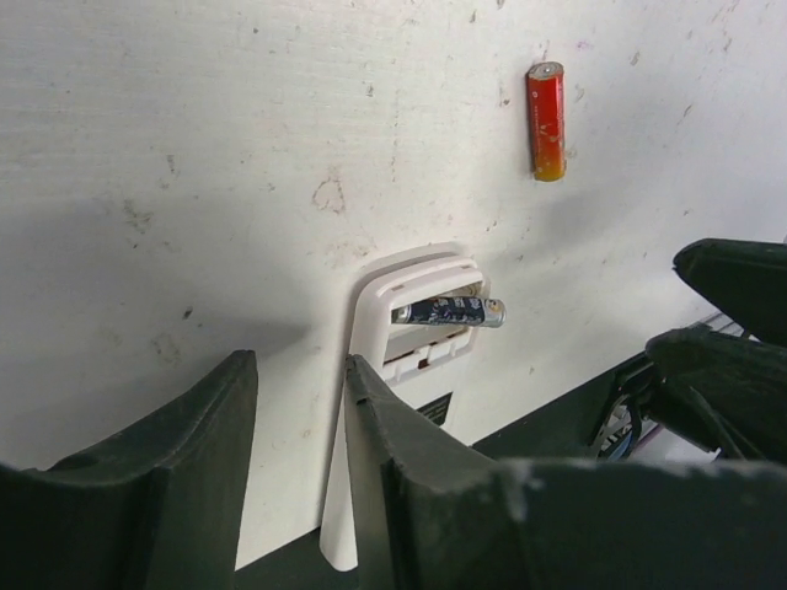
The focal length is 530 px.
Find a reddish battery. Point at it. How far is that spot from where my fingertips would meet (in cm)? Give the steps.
Where the fingertips would meet: at (299, 362), depth ≈ 14.9 cm
Reddish battery: at (545, 121), depth ≈ 17.8 cm
Ahead = object depth − fingertip depth = 17.8 − 14.9 = 2.9 cm
Right of the fingertips ≈ 8.2 cm
Down from the fingertips ≈ -7.8 cm
Straight-line distance = √(ahead² + right² + down²) = √(2.9² + 8.2² + (-7.8)²) = 11.7 cm
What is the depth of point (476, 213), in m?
0.190
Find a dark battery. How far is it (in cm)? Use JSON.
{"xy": [448, 311], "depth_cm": 17.3}
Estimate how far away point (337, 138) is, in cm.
13.7
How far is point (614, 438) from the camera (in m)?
0.446
